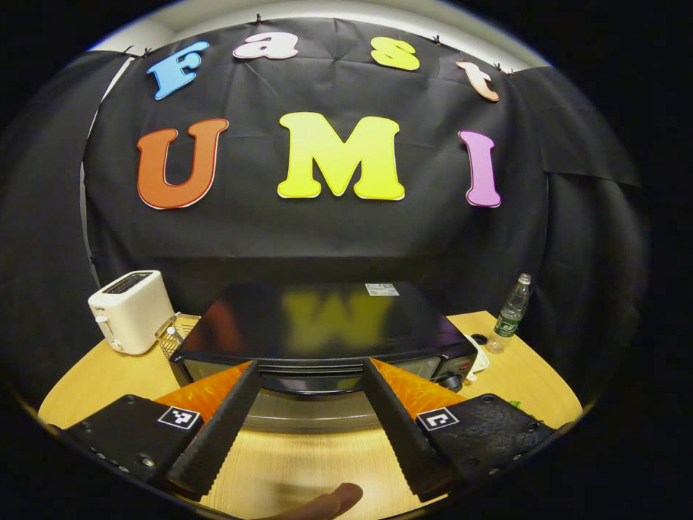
real distance the spot at pixel (162, 206) to the white toaster @ (128, 310) (mm):
333
sensor-to-door handle @ (308, 383) distance (mm):
156
depth of the spot at pixel (312, 326) (mm):
231
the spot at pixel (313, 328)/the white toaster @ (128, 310) farther from lens:
white toaster @ (128, 310)
the small dish @ (481, 358) z-depth (mm):
367
